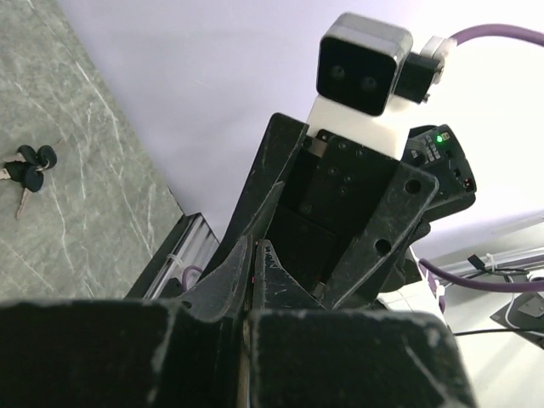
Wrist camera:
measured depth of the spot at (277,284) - 9.2 cm
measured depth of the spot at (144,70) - 58.7 cm
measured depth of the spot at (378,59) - 15.7 cm
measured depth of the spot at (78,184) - 44.6 cm
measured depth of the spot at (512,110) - 58.3 cm
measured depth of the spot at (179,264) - 60.0 cm
